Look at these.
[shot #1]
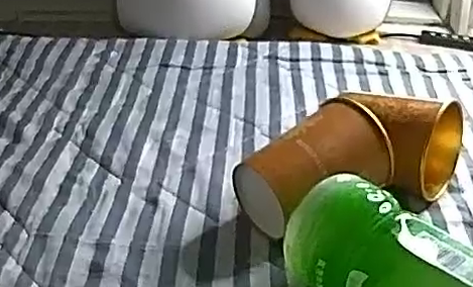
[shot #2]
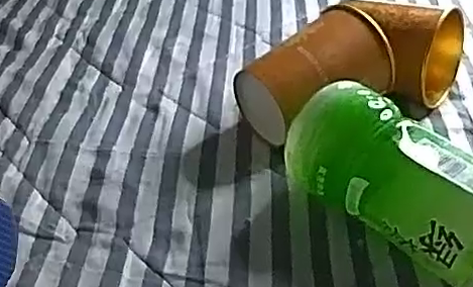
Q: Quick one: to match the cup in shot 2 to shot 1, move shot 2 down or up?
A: Down.
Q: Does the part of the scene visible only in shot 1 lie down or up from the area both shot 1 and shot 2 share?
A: Up.
